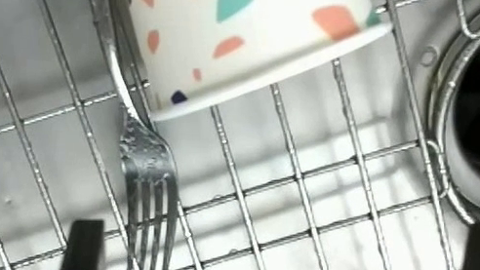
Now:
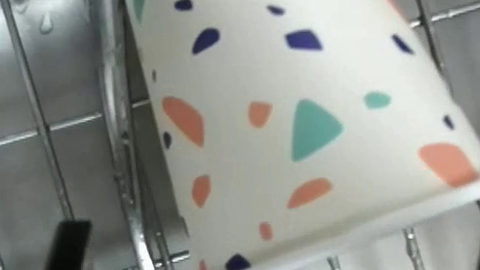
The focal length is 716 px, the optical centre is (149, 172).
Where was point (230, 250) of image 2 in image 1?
[174, 87]
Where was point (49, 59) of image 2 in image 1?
out of view
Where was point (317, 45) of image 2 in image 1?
out of view
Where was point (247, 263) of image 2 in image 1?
[185, 97]
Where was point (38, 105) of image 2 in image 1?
out of view
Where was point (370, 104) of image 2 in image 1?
out of view
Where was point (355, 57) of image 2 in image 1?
out of view
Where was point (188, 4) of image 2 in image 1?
out of view
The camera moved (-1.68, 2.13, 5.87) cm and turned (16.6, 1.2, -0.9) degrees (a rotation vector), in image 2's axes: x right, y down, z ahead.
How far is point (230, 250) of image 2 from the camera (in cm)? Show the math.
In image 1: (174, 87)
Lens distortion: small
With the camera's turn undone = (174, 87) rotated by (-16.6, -1.2, 0.9) degrees = (159, 296)
Disparity in x = 159 - 230 = -71 px
Pixels from centre = 159 - 149 = 10 px
Depth = (focal length × move right - pixels from centre × move ahead) / disparity = (716 × (-1.68) - 10 × 5.87) / (-71) = (-1202.88 - 58.7) / (-71) = -1261.58 / (-71) = 17.8 cm
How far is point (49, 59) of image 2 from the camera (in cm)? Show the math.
In image 1: out of view, so can't triangulate
Depth by eye ≈ 24.9 cm
